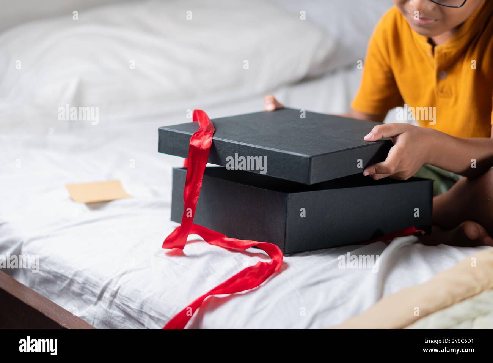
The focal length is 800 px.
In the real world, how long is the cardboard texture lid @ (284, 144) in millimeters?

319mm

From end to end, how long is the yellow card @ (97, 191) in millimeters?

109mm

